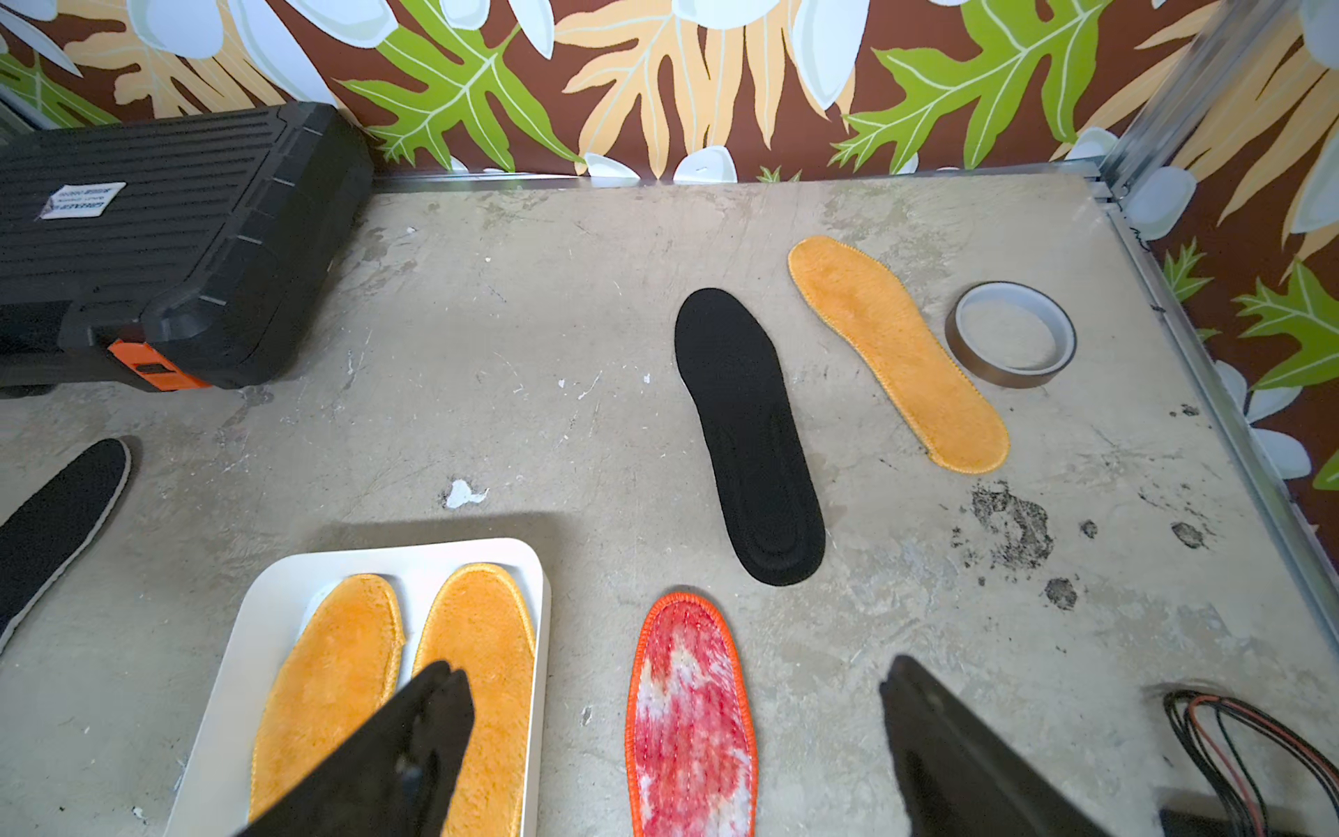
Turn the picture upside down. Is the tape roll now to the right or left of the black insole?
=> left
Of left or right, which half of the picture lacks the tape roll?
=> left
